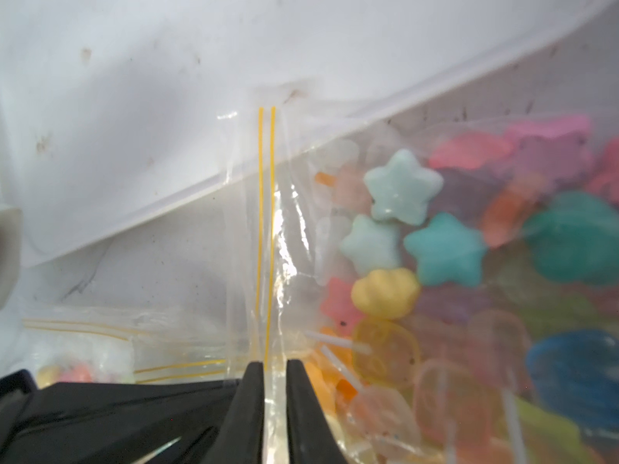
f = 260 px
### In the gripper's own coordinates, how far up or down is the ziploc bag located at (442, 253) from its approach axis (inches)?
You'd move 1.6 in up.

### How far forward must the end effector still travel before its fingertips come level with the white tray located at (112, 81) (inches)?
Roughly 5.2 in.

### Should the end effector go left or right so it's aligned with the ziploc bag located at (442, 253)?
I'd say right.

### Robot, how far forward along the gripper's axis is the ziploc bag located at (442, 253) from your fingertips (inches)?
0.5 in ahead.

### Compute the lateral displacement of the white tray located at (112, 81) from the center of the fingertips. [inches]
It comes to 4.2 in to the left.

